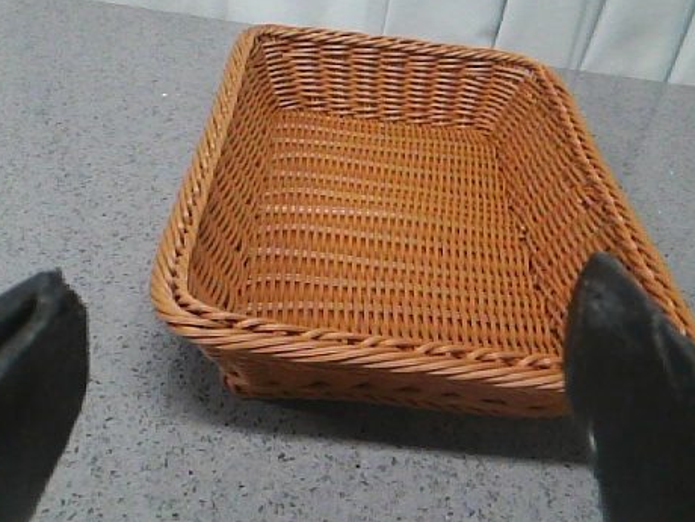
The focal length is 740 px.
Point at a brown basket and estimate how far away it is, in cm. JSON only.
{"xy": [405, 220], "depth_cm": 47.3}
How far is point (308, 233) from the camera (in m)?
0.447
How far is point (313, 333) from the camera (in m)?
0.297
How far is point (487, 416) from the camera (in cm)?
35.9
